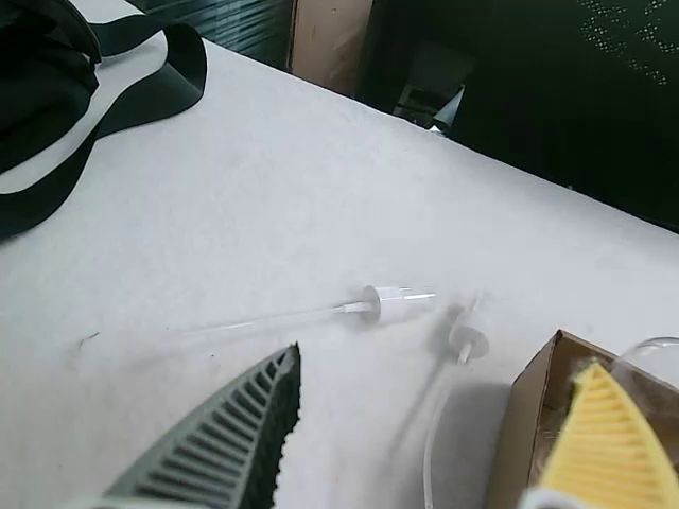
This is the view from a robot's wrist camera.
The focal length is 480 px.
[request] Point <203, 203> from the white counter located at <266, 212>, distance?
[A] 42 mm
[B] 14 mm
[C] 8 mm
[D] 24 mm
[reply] A
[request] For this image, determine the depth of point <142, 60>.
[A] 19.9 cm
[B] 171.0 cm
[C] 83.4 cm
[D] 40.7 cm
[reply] D
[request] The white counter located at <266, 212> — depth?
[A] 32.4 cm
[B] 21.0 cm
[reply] A
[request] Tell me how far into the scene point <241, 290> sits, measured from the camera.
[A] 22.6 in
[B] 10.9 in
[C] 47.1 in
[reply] B
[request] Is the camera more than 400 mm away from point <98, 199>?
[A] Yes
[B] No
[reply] B
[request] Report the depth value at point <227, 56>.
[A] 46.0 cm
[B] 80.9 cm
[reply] A
